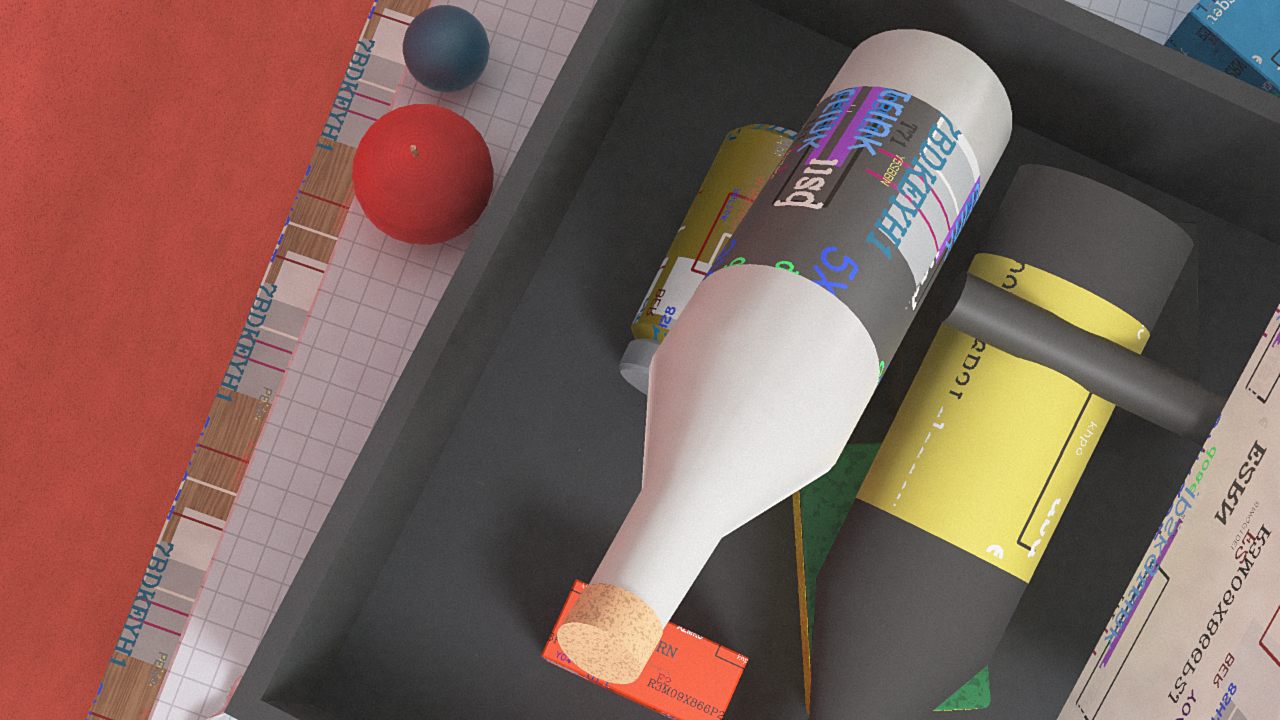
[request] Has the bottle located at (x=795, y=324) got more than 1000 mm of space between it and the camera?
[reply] no
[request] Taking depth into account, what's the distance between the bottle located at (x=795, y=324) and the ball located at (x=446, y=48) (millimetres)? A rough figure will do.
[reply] about 268 mm
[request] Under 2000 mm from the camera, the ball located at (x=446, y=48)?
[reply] yes
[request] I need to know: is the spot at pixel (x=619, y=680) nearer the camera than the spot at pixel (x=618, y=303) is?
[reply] yes
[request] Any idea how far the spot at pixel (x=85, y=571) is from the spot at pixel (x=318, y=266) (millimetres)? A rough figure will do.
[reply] about 337 mm
